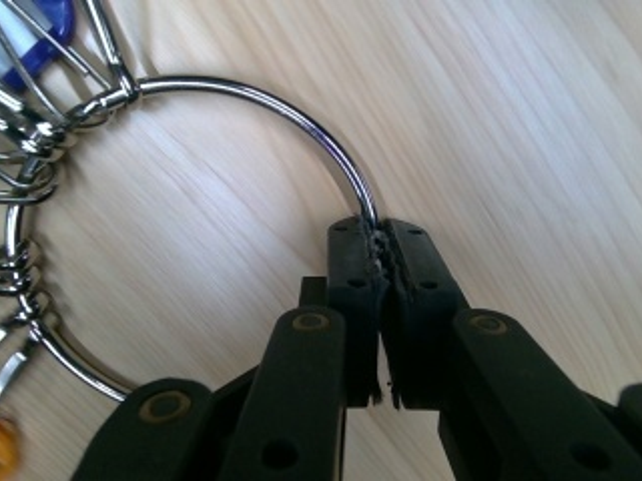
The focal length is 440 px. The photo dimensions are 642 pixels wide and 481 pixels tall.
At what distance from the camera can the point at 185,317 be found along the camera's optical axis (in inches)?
4.51

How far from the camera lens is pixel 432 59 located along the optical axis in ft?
0.32

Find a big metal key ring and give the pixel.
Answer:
(245,105)

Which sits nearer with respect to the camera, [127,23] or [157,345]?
[127,23]

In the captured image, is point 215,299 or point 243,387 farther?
point 215,299

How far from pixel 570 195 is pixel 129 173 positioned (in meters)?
0.11

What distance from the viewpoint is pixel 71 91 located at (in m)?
0.10

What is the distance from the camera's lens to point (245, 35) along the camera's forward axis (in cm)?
9.5

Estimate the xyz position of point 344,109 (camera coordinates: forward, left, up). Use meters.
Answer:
(0.099, -0.005, 0.030)

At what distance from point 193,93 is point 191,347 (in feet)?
0.21

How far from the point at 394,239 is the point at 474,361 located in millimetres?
31

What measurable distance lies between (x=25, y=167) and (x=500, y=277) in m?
0.12

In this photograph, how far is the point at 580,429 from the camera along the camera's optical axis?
4.9cm

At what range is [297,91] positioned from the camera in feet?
0.32

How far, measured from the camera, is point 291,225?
0.352 feet

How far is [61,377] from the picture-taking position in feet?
0.39

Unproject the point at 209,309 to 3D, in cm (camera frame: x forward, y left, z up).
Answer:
(11.4, 2.9, -1.8)

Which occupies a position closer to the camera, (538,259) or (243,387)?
(243,387)
